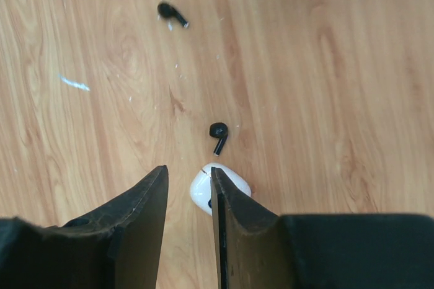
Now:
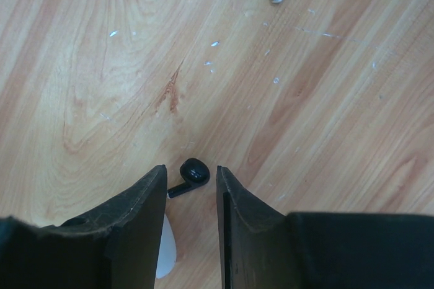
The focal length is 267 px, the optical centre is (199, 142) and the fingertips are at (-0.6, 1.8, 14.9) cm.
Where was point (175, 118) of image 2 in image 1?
[187, 113]
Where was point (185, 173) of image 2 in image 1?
[215, 135]
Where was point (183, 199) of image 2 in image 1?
[225, 150]
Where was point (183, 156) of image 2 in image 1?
[206, 128]
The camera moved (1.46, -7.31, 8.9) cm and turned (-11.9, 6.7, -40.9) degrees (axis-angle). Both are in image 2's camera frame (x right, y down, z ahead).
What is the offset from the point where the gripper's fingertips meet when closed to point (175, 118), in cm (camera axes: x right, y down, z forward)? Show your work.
Match in image 1: (187, 113)
Lens distortion: small
Corrected for the turn = (187, 113) rotated by (11.9, -6.7, 40.9) degrees = (200, 47)
Disparity in y = 47 - 118 = -71 px
Pixels from centre = 47 - 142 = -95 px
Depth = (focal length · move down - pixels from centre · move ahead) / disparity = (267 · (-7.31) - (-95) · 8.9) / (-71) = (-1951.77 - (-845.5)) / (-71) = -1106.27 / (-71) = 15.6 cm
Right of the camera = (x - centre x) · depth / focal length = (175 - 199) · 15.6 / 267 = -1.4 cm
Down from the camera = (y - centre y) · depth / focal length = (118 - 142) · 15.6 / 267 = -1.4 cm
From the fingertips = (right, down, depth) - fingertips = (-1.4, -1.4, 15.6) - (-0.6, 1.8, 14.9) = (-0.8, -3.2, 0.7) cm
If I closed now, would that point be between the fingertips? no
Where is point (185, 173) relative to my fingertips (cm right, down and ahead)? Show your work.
Match in image 1: (215, 135)
Lens distortion: small
Corrected for the turn = (215, 135) rotated by (11.9, -6.7, 40.9) degrees = (206, 85)
Disparity in y = 85 - 173 = -88 px
Pixels from centre = 85 - 142 = -57 px
Depth = (focal length · move down - pixels from centre · move ahead) / disparity = (267 · (-7.31) - (-57) · 8.9) / (-88) = (-1951.77 - (-507.3)) / (-88) = -1444.47 / (-88) = 16.4 cm
Right of the camera = (x - centre x) · depth / focal length = (185 - 199) · 16.4 / 267 = -0.9 cm
Down from the camera = (y - centre y) · depth / focal length = (173 - 142) · 16.4 / 267 = 1.9 cm
From the fingertips = (right, down, depth) - fingertips = (-0.9, 1.9, 16.4) - (-0.6, 1.8, 14.9) = (-0.3, 0.1, 1.5) cm
If I closed now, would that point be between the fingertips? maybe
